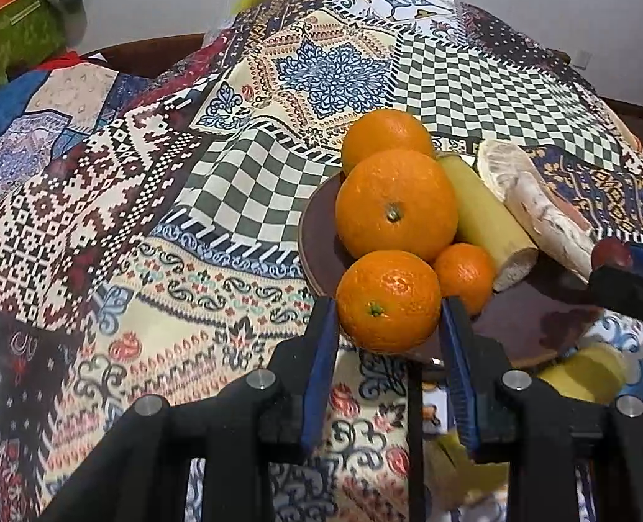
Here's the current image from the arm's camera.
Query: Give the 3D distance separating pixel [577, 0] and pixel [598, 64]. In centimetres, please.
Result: 39.0 centimetres
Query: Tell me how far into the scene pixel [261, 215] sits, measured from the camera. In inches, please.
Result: 9.7 inches
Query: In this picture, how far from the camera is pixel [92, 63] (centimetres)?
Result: 67.8 centimetres
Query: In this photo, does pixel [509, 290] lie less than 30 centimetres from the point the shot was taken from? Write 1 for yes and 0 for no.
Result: 1
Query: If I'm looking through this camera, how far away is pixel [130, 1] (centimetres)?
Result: 107.5 centimetres
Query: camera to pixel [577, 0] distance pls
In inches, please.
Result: 40.1 inches
